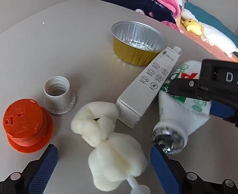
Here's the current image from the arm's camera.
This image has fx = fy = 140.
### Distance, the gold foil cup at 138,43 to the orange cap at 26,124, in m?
About 0.204 m.

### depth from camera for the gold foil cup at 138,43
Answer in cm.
About 22.8 cm.

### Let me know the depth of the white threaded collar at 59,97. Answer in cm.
About 11.6 cm.

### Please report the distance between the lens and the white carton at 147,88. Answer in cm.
About 14.2 cm.

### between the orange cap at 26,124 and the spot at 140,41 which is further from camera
The spot at 140,41.

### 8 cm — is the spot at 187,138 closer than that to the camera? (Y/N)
N.

